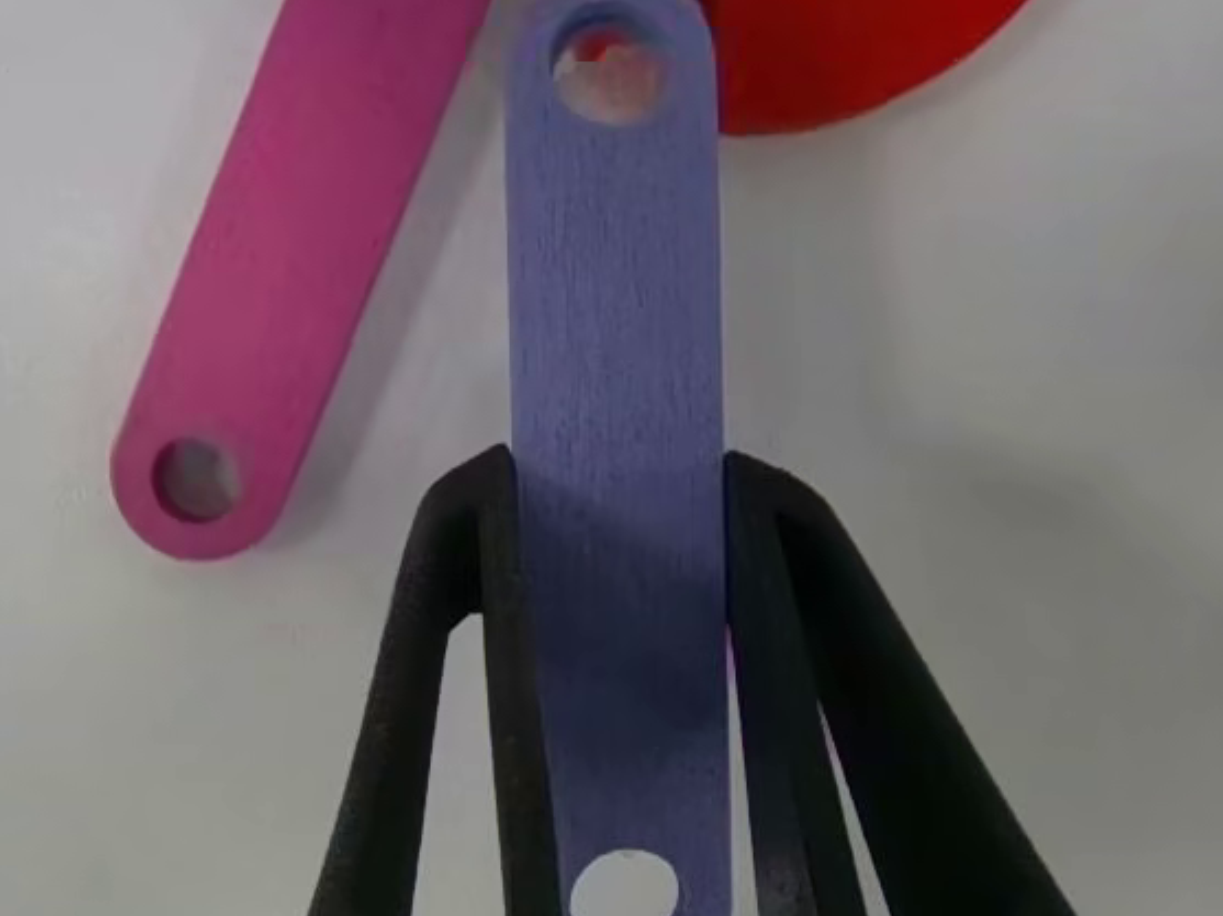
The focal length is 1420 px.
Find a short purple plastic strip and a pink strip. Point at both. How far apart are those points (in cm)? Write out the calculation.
Short purple plastic strip: pixel (615, 332), depth: about 11.7 cm
Pink strip: pixel (339, 154), depth: about 13.9 cm
Difference across the image: about 3.3 cm
Depth difference = 13.9 - 11.7 = 2.2 cm
Straight-line distance = sqrt(difference across the image^2 + depth difference^2) = sqrt(3.3^2 + 2.2^2) = 4.0 cm
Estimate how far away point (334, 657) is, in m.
0.151
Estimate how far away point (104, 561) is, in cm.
15.0
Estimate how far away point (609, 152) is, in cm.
11.5
